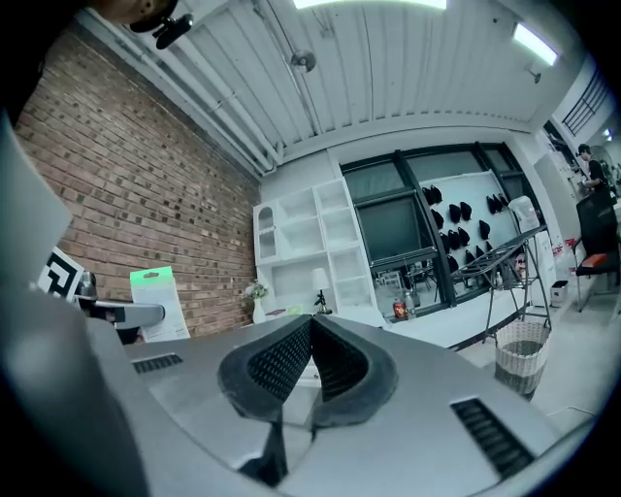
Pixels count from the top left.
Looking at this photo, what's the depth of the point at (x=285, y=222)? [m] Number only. 1.47
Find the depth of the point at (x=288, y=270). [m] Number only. 1.62
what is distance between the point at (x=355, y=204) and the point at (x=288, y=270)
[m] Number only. 1.18
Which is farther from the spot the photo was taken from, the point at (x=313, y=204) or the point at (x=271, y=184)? point at (x=271, y=184)
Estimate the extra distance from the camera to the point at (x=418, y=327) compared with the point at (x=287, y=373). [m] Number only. 1.03
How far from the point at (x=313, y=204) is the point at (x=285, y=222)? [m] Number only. 0.39
